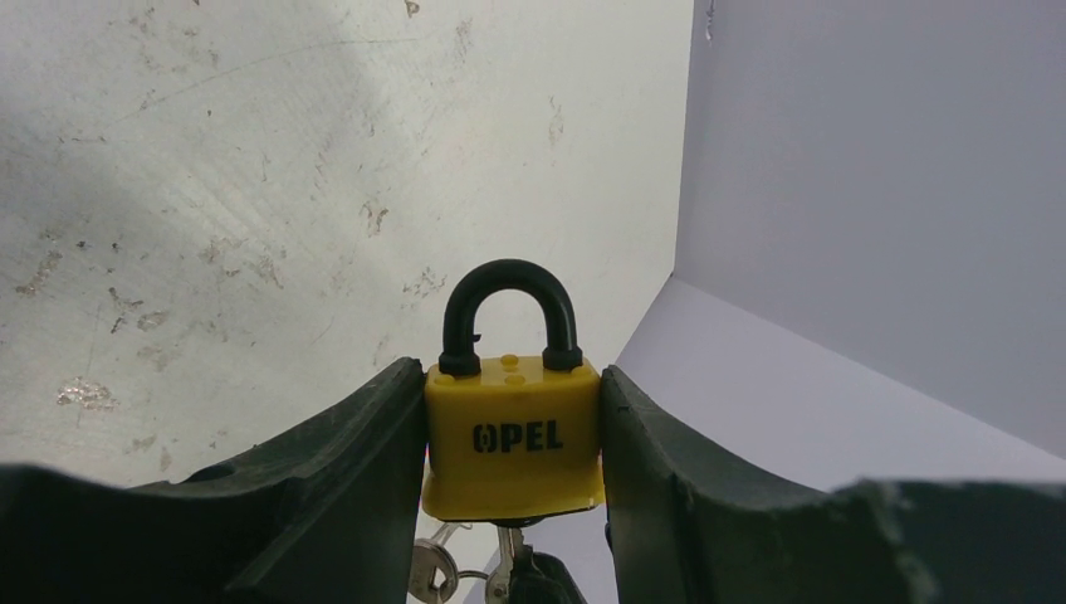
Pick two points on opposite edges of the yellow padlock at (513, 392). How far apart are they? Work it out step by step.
True size ~ 6.4 cm
Edges: (513, 259), (513, 520)
Apparent size = 520 - 259 = 261 px
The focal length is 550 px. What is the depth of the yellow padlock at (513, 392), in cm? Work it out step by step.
Depth = focal length * true size / apparent size = 550 * 6.4 / 261 = 13.5 cm
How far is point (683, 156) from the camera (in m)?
0.69
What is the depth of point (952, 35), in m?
0.41
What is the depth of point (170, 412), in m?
0.22
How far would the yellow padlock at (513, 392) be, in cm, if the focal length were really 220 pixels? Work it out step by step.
Depth = focal length * true size / apparent size = 220 * 6.4 / 261 = 5.4 cm
